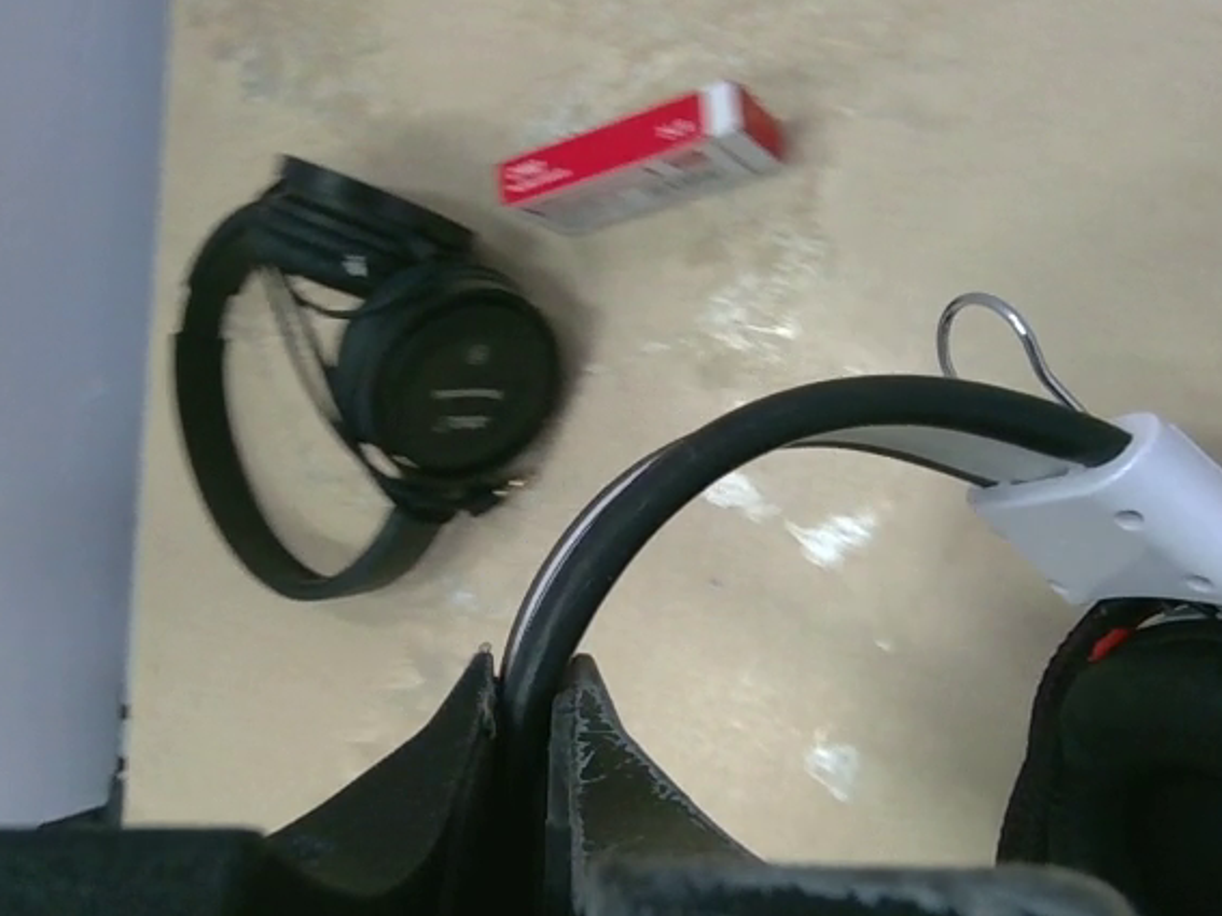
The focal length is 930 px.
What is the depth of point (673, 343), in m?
0.294
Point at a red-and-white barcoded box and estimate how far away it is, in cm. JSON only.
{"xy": [697, 143], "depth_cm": 24.5}
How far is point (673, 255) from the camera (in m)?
0.291
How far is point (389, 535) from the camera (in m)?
0.314
